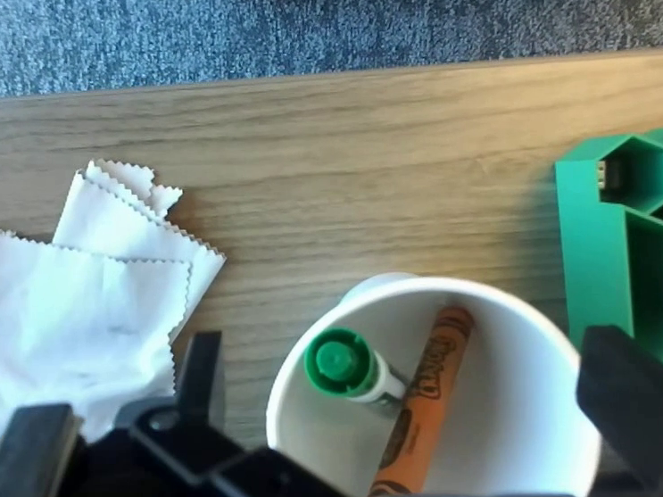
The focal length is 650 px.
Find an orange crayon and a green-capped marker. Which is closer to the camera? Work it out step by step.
Orange crayon: at (426, 401), depth: about 22.3 cm
Green-capped marker: at (337, 363), depth: about 16.9 cm
Depths: 16.9 < 22.3
Answer: green-capped marker
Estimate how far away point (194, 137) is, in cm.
28.4
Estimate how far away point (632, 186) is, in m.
0.250
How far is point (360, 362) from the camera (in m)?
0.172
